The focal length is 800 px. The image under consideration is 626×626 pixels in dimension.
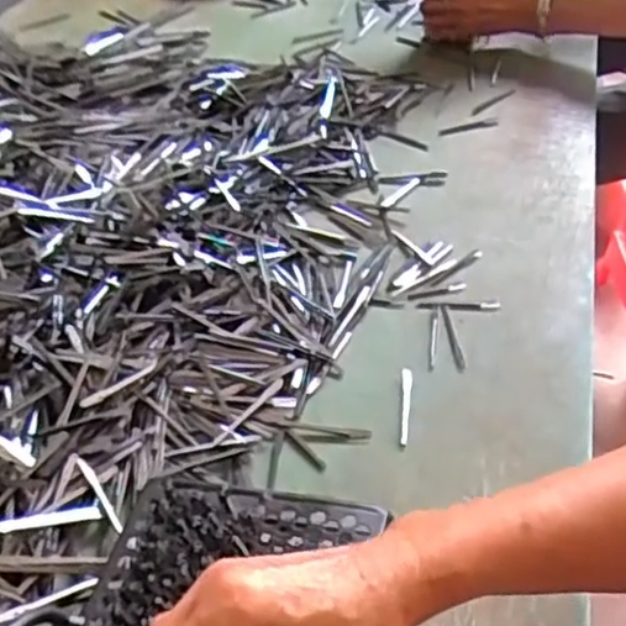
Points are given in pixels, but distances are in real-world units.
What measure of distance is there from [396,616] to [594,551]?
0.093 m

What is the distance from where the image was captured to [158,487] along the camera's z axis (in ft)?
1.546

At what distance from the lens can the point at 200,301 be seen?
0.672 metres

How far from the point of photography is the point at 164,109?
93.6 cm

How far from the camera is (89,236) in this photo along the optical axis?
2.252 feet

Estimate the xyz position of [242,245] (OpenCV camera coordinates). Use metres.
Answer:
(-0.058, -0.058, 0.717)

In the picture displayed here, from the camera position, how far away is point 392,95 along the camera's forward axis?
0.907 metres

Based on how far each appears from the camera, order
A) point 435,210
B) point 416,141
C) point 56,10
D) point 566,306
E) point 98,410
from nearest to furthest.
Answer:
point 98,410 → point 566,306 → point 435,210 → point 416,141 → point 56,10

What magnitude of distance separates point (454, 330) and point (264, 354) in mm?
150

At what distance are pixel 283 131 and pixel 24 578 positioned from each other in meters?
0.518

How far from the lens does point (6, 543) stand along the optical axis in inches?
20.33

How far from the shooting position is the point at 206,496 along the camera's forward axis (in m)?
0.457

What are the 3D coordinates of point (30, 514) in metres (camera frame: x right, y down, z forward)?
(-0.173, 0.126, 0.523)

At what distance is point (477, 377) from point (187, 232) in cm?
28.4

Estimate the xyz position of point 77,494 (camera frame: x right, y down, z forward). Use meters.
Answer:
(-0.150, 0.119, 0.542)

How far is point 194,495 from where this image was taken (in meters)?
0.459

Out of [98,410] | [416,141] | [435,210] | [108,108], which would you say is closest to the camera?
[98,410]

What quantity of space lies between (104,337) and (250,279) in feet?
0.421

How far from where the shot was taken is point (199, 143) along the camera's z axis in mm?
858

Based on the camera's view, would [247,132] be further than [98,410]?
Yes

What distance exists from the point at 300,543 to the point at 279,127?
53.6 centimetres

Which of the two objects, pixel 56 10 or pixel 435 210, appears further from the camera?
pixel 56 10

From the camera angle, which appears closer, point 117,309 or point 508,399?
point 508,399
